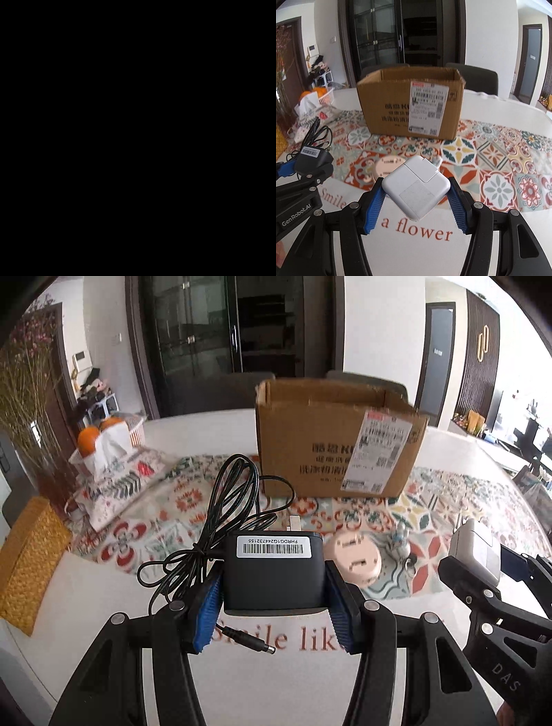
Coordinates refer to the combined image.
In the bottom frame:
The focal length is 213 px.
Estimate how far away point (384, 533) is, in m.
0.276
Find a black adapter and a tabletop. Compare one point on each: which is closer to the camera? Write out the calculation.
Black adapter: at (274, 574), depth ≈ 9.9 cm
Tabletop: at (103, 598), depth ≈ 21.0 cm
Compare the depths: 9.9 < 21.0
Closer to the camera: black adapter
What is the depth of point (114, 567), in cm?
24.8
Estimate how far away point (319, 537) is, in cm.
11.1
